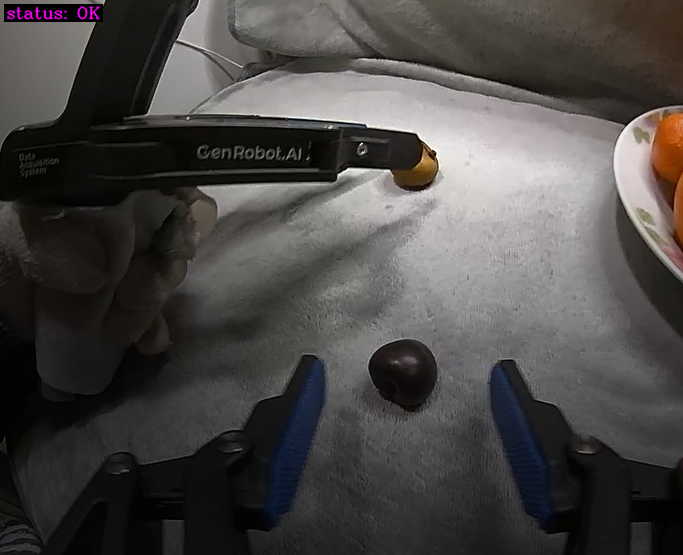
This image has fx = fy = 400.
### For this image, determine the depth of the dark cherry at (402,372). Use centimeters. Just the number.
13.1

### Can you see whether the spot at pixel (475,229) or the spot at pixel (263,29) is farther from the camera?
spot at pixel (263,29)

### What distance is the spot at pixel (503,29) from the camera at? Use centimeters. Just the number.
21.8

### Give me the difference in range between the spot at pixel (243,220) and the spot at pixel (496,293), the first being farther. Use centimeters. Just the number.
8.9

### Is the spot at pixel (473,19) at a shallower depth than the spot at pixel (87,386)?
nope

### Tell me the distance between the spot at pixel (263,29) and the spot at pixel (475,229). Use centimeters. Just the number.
34.5

